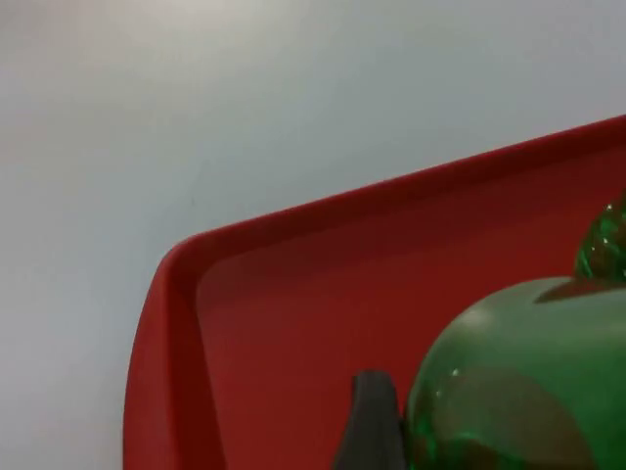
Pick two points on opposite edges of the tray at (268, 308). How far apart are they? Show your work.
Physical size ≈ 21.1 cm
Opposite edges: (127, 390), (572, 262)
Apparent size = sqrt((572 - 127)^2 + (390 - 262)^2) = 463 px
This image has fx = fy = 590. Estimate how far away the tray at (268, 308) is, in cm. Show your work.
Depth = focal length * physical size / apparent size = 590 * 21.1 / 463 = 26.9 cm
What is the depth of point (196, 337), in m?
0.281
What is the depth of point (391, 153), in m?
0.329
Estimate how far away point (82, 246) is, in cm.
31.5
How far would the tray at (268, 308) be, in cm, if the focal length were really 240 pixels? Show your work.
Depth = focal length * physical size / apparent size = 240 * 21.1 / 463 = 10.9 cm
